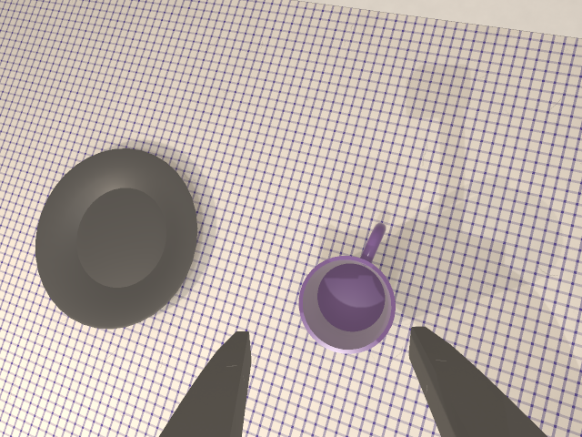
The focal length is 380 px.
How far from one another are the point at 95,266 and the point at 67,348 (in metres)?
0.097

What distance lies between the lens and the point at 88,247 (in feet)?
1.432

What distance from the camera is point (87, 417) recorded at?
1.346 ft

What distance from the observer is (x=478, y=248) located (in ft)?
1.180

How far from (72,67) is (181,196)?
0.804ft

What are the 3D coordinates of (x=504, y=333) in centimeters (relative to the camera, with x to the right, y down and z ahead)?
(19.5, 10.5, 34.5)

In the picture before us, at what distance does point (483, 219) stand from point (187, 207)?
0.300 meters

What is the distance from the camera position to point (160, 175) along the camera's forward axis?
42.2cm

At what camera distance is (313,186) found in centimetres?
40.0

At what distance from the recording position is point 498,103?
37.6 cm

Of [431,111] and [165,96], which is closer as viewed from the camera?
[431,111]

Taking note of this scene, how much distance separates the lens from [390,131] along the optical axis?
39.3 cm

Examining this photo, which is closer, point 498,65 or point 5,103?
point 498,65

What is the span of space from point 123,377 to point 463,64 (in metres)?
0.489

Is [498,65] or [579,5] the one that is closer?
[498,65]

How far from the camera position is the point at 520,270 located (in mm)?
350

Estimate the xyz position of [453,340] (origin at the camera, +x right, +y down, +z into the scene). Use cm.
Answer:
(15.2, 11.4, 35.2)

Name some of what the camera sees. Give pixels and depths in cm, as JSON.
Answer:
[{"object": "plate", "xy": [115, 238], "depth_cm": 43.1}, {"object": "mug", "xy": [348, 300], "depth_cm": 37.2}]
